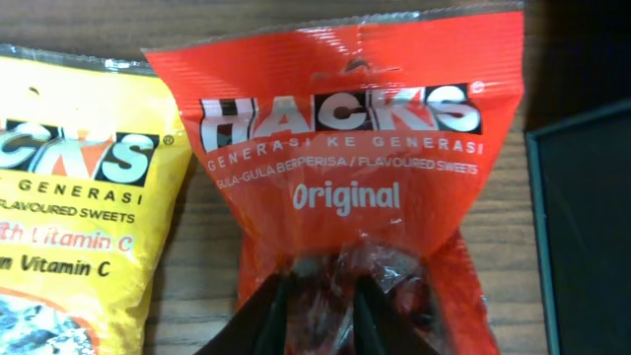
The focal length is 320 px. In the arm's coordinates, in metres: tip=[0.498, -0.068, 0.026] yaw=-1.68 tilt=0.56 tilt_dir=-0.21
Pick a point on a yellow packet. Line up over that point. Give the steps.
Yellow packet: at (95, 149)
Going straight down, the gripper lands at: (314, 291)
Gap right in the picture ≈ -0.073 m
Gap up in the picture ≈ 0.044 m
Picture right, in the arm's axes = (cos(yaw), sin(yaw)) = (cos(-1.68), sin(-1.68)) = (-0.109, -0.994)
Picture up, in the arm's axes = (-sin(yaw), cos(yaw)) = (0.994, -0.109)
Move = gap right · picture right + gap up · picture up = -0.073 · (-0.109, -0.994) + 0.044 · (0.994, -0.109) = (0.052, 0.068) m
Goal = tip + move = (0.498, -0.068) + (0.052, 0.068) = (0.550, 0.000) m
Distance to move = √(0.052² + 0.068²) = 0.086 m
Lined up to begin with (within 0.02 m)? 0.086 ≥ 0.02, so no
